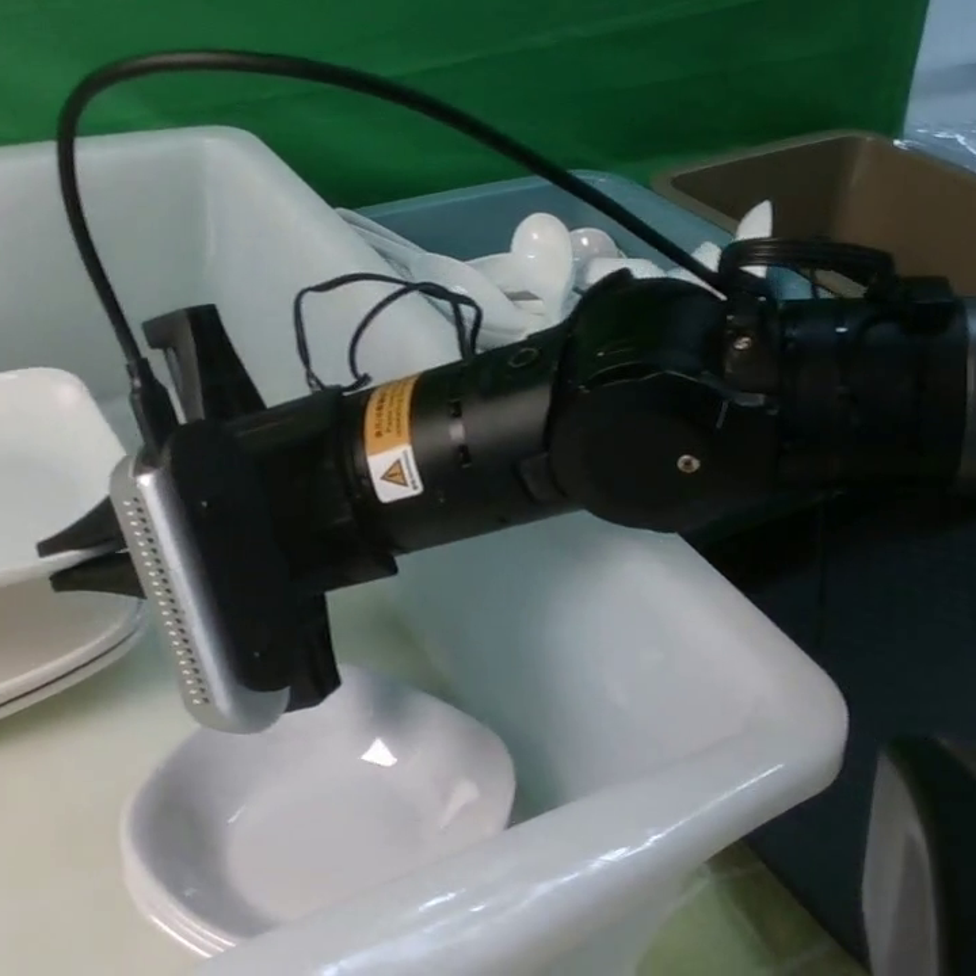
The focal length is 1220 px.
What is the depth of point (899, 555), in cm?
64.9
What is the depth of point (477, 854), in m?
0.31
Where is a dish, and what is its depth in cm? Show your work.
Location: (285, 815)
Endpoints: (135, 873), (480, 725)
Size in the image = sqrt((480 - 135)^2 + (873 - 725)^2) = 375 px
Actual size: about 13.3 cm
Distance from the camera = focal length * actual size / size in the image = 1220 * 13.3 / 375 = 43.3 cm
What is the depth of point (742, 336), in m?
0.35
